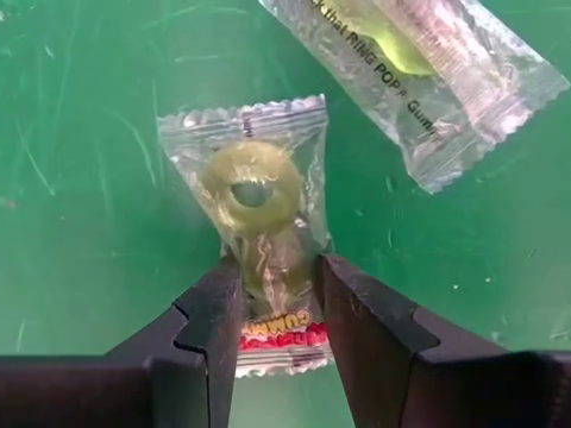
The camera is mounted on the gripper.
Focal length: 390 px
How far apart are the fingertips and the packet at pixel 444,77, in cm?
Measured from the fingertips, the packet at pixel 444,77 is 6.5 cm away.
